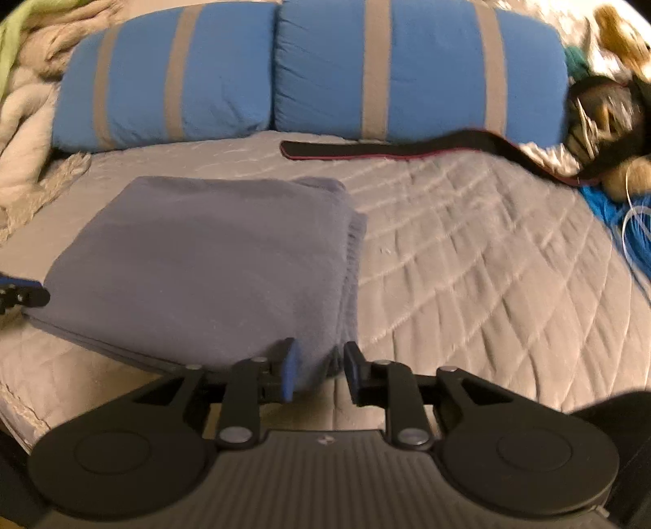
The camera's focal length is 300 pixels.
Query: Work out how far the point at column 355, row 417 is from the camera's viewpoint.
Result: The camera is 6 in from the point at column 355, row 417.
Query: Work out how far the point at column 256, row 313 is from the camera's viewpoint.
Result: The camera is 6 in from the point at column 256, row 313.
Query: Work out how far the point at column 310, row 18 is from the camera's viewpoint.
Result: The camera is 16 in from the point at column 310, row 18.
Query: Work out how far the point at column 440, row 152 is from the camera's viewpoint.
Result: The camera is 17 in from the point at column 440, row 152.
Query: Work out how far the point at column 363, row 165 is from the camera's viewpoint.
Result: The camera is 17 in from the point at column 363, row 165.
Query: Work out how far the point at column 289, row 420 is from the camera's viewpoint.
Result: The camera is 6 in from the point at column 289, row 420.
